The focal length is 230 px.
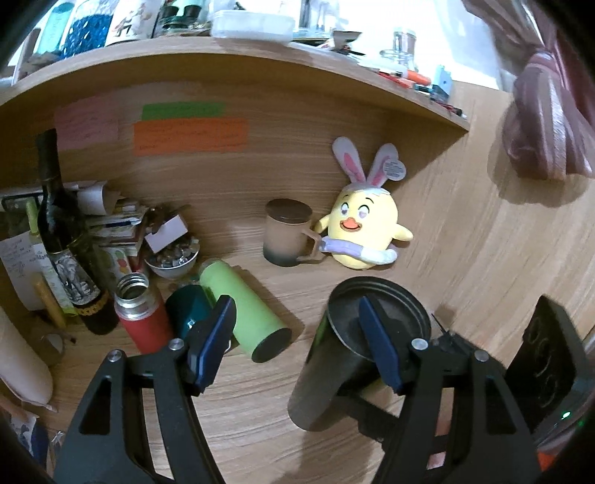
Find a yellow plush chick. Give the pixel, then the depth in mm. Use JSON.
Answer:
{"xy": [366, 232], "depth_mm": 428}

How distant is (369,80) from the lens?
0.610 ft

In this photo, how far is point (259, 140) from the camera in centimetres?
39.0

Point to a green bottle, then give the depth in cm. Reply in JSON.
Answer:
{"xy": [245, 309], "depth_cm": 28.7}

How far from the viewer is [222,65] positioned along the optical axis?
6.94 inches

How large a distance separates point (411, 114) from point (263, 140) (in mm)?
308

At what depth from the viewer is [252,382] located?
0.253 m

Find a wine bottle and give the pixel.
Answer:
[63, 238]

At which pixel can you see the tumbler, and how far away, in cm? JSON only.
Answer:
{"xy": [327, 368], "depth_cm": 11.1}

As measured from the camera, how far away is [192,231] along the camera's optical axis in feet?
1.409

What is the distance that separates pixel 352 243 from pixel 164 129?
0.400 metres

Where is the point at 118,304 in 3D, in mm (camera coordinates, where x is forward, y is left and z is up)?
(177, 187, -67)

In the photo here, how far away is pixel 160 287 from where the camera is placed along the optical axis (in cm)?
35.4

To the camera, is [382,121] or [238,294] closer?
[238,294]

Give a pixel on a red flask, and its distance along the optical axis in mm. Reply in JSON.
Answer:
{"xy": [143, 316], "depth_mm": 188}

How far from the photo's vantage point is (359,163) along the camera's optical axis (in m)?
0.458

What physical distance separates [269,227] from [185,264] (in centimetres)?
17.0

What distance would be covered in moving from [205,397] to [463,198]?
19.94 inches

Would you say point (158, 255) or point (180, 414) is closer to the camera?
point (180, 414)

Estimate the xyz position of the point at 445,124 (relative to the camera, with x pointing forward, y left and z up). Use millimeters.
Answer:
(322, -281, 218)

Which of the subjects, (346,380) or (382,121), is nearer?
(346,380)

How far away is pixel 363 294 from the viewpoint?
13.0 centimetres
